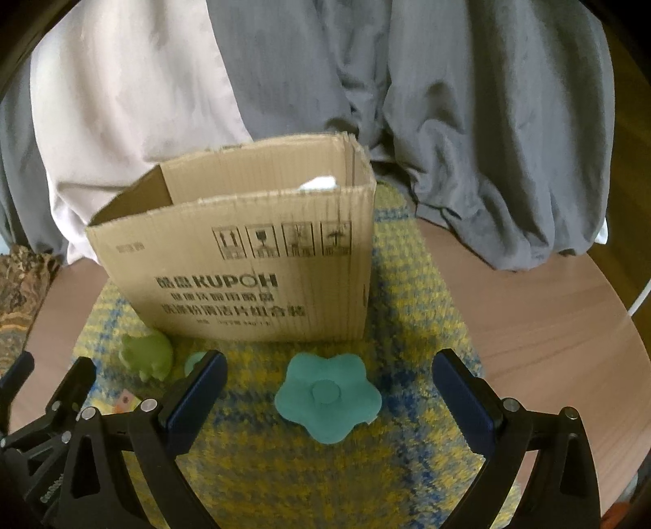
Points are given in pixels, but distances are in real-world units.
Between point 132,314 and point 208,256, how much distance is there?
22.8 centimetres

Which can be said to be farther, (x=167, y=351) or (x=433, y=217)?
(x=433, y=217)

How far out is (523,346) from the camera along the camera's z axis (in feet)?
0.697

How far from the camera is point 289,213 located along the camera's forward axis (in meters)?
0.129

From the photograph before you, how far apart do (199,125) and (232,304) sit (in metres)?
0.326

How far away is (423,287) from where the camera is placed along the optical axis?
0.275 m

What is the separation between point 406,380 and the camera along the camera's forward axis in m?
0.199

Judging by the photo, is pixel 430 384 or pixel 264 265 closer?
pixel 264 265

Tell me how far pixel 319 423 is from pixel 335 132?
0.379 meters

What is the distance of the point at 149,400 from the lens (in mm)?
63

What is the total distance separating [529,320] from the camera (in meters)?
0.235

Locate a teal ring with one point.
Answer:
(193, 362)

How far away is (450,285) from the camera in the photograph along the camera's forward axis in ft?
0.932

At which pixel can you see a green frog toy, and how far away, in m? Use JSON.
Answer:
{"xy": [149, 353], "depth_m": 0.193}

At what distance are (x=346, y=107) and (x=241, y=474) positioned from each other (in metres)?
0.445

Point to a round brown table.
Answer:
[549, 309]

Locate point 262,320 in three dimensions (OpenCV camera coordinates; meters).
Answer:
(-0.055, 0.034, 0.201)

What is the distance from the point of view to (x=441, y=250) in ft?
1.087

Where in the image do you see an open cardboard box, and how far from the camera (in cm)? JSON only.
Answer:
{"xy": [261, 264], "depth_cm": 15.6}

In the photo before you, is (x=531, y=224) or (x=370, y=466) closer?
(x=370, y=466)

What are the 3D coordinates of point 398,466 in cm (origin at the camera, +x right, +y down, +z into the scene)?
(5.3, 14.2, 14.7)
